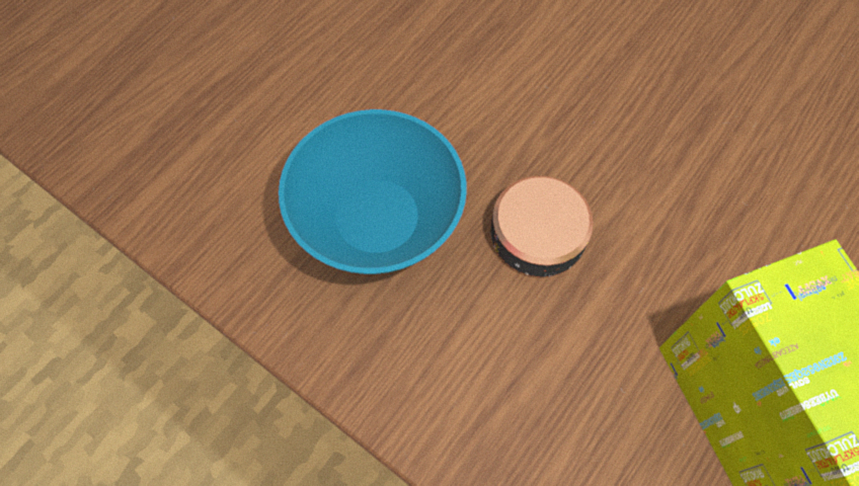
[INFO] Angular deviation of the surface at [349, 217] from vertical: 90°
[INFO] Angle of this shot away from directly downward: 25°
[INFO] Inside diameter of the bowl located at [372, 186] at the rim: 14.6 centimetres
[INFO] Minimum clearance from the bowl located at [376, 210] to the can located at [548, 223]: 3.3 centimetres
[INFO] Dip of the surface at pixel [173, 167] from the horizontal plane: 0°
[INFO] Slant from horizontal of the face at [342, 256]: 53°
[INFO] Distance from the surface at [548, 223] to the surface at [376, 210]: 15.3 centimetres
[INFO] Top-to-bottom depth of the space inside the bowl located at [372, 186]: 5.2 centimetres
